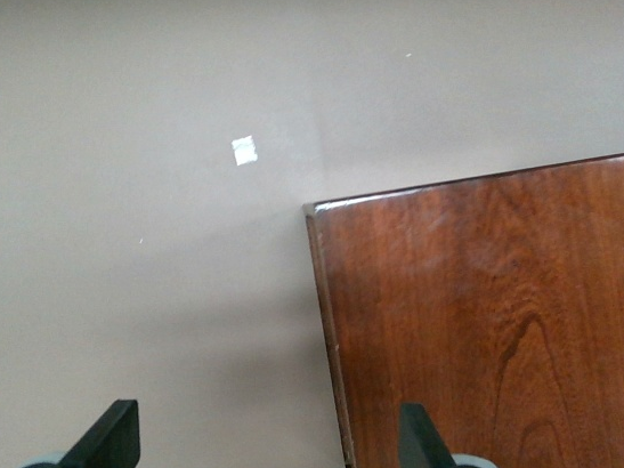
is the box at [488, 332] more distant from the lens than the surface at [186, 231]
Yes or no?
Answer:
no
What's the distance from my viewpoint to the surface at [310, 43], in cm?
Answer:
53.2cm
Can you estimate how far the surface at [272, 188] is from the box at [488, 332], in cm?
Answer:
29.7cm
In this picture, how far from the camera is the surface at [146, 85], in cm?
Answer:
52.1cm
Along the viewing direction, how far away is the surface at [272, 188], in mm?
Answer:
538mm
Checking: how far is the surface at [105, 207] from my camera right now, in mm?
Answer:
524mm
